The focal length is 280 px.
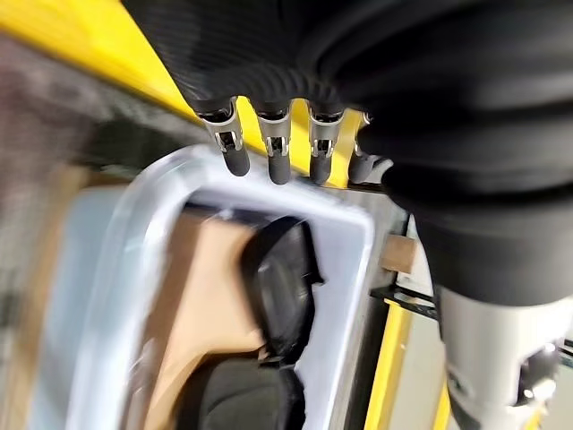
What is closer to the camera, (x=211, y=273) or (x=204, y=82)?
(x=204, y=82)

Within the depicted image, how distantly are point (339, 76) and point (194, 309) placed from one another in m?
0.269

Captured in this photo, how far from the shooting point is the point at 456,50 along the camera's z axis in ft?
0.138

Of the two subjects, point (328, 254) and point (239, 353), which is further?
point (328, 254)

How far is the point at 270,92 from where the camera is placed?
84 mm

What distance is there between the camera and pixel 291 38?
0.060 m

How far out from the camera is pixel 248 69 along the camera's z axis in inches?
2.96

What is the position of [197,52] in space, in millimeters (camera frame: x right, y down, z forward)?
(-24, -46, 72)

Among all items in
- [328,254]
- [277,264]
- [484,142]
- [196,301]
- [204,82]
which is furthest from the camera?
[328,254]

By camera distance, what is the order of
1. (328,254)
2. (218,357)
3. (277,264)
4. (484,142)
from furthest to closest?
(328,254)
(277,264)
(218,357)
(484,142)

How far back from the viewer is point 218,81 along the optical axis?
0.083 meters

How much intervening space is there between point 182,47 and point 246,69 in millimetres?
17

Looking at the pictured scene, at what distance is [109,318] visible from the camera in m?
0.198

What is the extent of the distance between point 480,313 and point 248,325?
1.053ft

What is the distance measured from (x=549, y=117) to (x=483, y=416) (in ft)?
0.233

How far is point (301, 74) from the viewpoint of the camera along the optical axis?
73 mm

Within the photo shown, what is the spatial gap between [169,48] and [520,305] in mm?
100

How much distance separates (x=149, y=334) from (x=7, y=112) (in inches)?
10.15

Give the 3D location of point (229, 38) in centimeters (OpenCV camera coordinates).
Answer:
(-1.5, -4.5, 6.6)

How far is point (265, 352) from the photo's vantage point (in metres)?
0.380

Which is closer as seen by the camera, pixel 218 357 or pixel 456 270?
pixel 456 270

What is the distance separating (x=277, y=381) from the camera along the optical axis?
41.5 centimetres

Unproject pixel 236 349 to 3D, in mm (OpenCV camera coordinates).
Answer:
(-68, 144, 340)
